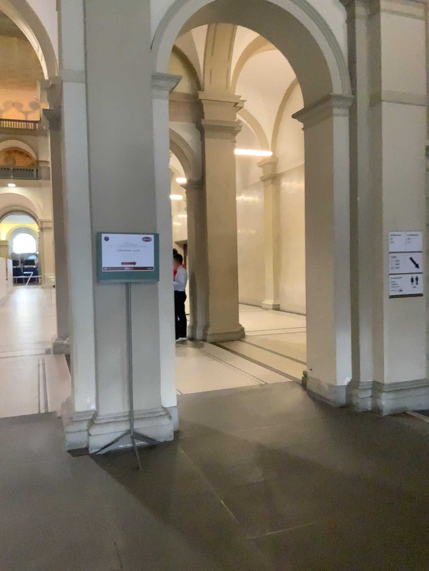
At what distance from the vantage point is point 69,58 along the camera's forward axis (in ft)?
13.4

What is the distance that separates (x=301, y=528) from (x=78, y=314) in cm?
251

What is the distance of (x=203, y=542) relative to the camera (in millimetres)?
2650

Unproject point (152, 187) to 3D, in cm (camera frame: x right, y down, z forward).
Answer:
(-54, -80, 418)

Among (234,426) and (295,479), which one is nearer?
(295,479)

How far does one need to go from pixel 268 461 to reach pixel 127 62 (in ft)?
11.3

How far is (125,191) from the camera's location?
4.06 metres

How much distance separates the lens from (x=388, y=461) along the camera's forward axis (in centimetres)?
359

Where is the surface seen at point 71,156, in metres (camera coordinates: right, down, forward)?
(-1.22, -1.06, 4.12)

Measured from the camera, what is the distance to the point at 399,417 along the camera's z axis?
4570 millimetres

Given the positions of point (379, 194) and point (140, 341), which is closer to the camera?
point (140, 341)

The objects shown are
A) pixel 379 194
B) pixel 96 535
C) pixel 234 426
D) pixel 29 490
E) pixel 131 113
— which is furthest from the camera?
pixel 379 194

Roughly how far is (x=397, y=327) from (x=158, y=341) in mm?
2438

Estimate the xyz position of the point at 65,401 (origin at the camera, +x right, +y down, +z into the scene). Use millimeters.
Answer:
(-1491, 1227, 4797)

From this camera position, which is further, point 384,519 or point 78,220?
point 78,220

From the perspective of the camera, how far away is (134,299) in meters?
4.12

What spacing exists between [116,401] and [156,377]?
0.40m

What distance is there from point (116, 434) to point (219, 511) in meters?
1.35

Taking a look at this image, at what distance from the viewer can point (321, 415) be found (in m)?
4.65

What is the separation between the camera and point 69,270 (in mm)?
4258

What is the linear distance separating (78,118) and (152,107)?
64 cm

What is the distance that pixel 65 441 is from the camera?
4.04m

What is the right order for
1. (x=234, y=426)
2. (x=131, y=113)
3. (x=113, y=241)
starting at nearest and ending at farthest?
(x=113, y=241) < (x=131, y=113) < (x=234, y=426)
